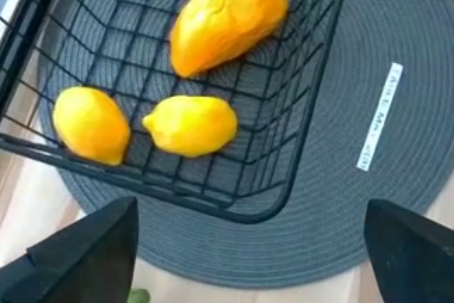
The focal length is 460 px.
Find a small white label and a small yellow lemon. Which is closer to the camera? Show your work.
Small white label: pixel (383, 107), depth ≈ 37.4 cm
Small yellow lemon: pixel (87, 117), depth ≈ 34.0 cm
Depths: 34.0 < 37.4
Closer: small yellow lemon
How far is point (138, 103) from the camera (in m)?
0.388
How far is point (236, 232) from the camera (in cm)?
35.6
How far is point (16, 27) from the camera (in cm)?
39.7
